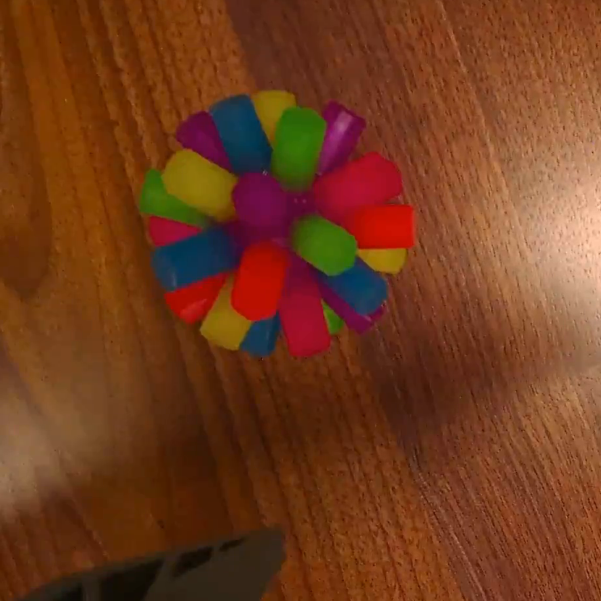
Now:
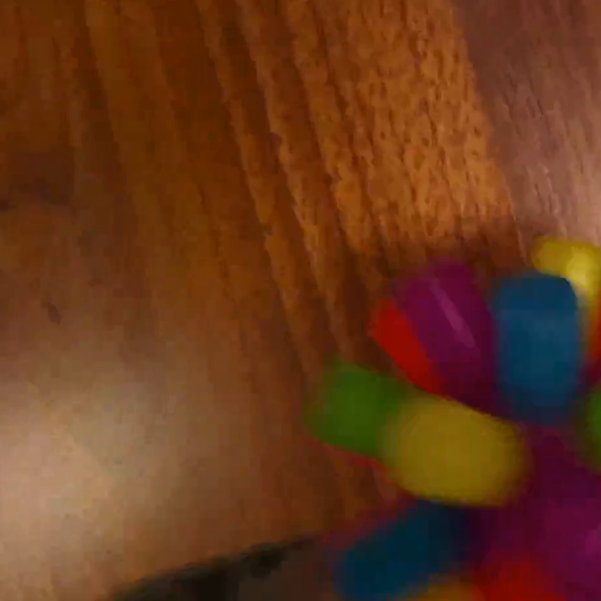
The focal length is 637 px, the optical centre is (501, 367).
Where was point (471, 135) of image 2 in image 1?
[231, 55]
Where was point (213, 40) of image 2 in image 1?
[84, 16]
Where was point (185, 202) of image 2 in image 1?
[67, 113]
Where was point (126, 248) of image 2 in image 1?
[32, 146]
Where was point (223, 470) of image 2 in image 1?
[92, 290]
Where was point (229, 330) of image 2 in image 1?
[94, 191]
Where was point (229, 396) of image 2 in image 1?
[94, 236]
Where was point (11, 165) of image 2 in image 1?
out of view
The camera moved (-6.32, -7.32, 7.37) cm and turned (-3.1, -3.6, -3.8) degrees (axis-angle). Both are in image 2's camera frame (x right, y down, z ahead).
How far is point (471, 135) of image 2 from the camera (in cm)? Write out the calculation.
Same point in image 1: (231, 55)
Lens distortion: too large to triangulate
Depth by eye ≈ 12.5 cm
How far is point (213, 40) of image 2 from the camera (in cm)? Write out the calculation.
Same point in image 1: (84, 16)
Lens distortion: too large to triangulate
Depth by eye ≈ 12.2 cm
